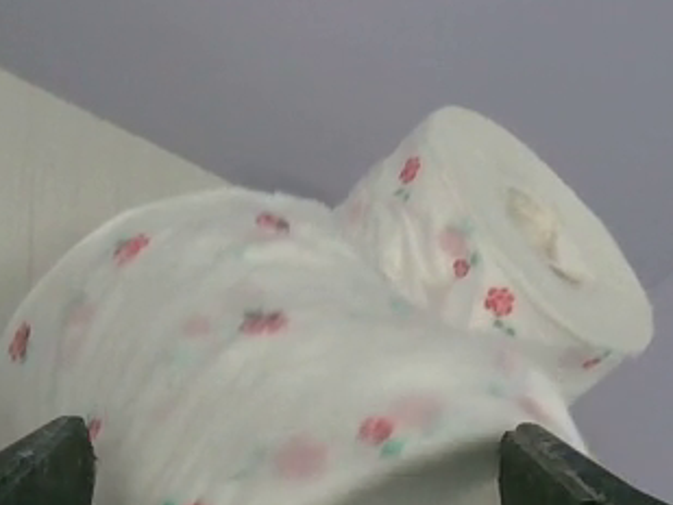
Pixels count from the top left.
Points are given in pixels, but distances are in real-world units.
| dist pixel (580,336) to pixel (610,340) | 1.7 cm |
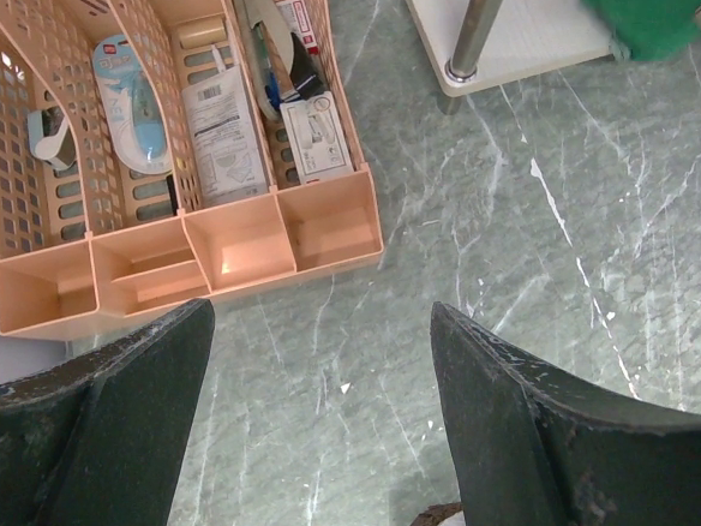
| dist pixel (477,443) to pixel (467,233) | 39.6 cm |
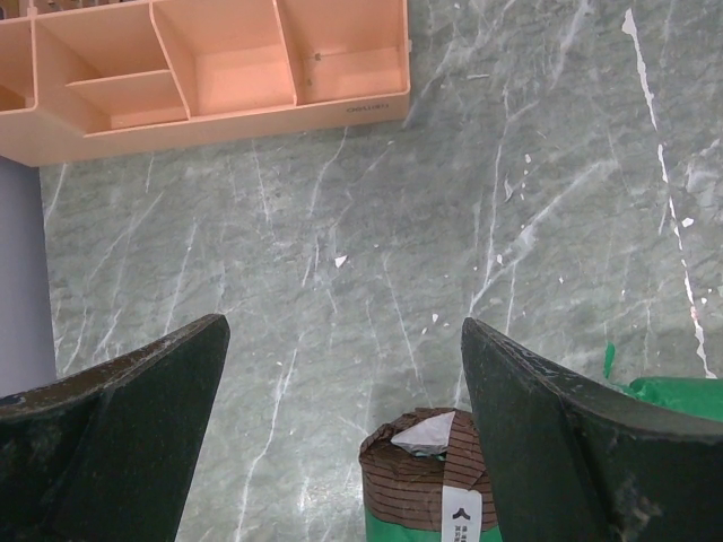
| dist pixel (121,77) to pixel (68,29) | 4.2 cm |
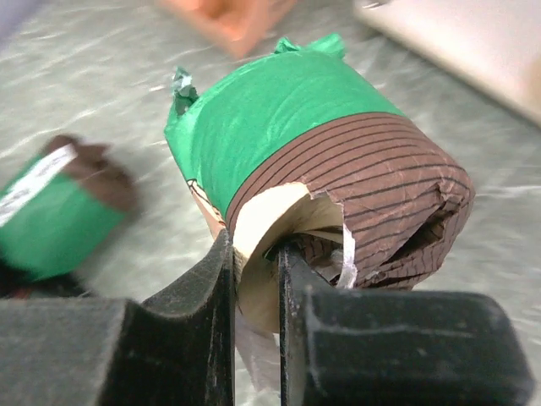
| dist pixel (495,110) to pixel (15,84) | 69.9 cm |
